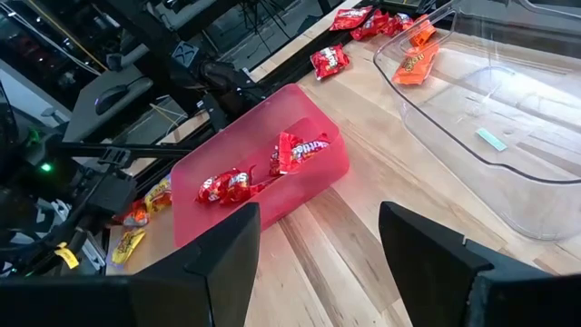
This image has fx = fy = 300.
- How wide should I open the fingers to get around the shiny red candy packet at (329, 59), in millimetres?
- Around 64 millimetres.
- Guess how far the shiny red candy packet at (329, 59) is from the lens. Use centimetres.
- Around 57 centimetres.
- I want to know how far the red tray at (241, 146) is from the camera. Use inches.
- Around 20 inches.
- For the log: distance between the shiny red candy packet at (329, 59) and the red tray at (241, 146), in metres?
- Around 0.24 metres.
